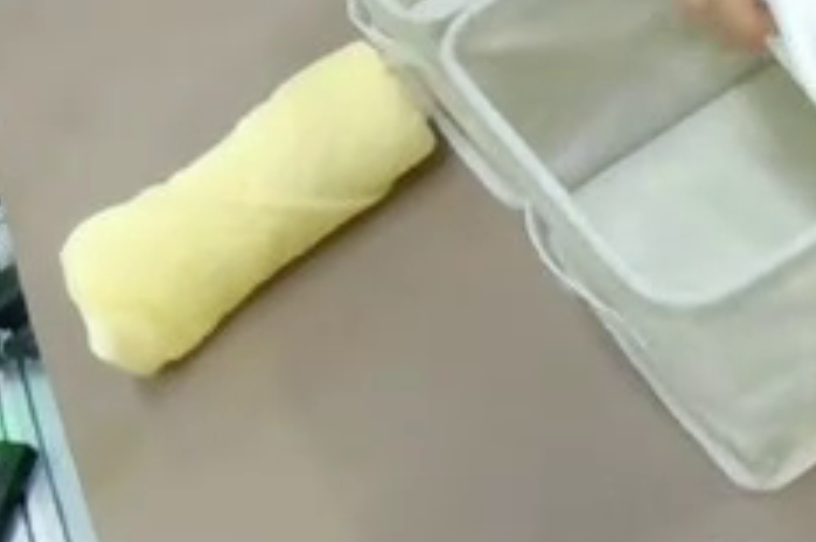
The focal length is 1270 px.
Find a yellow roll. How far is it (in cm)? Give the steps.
Location: (159, 264)
Endpoints: (85, 323), (408, 99)
Apparent size = sqrt((408 - 85)^2 + (323 - 99)^2) = 393 px
Actual size ≈ 21.5 cm
Distance from the camera = focal length * actual size / apparent size = 1270 * 21.5 / 393 = 69.5 cm
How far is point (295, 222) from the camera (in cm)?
68.7
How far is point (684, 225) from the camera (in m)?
0.628
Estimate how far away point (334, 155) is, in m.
0.672
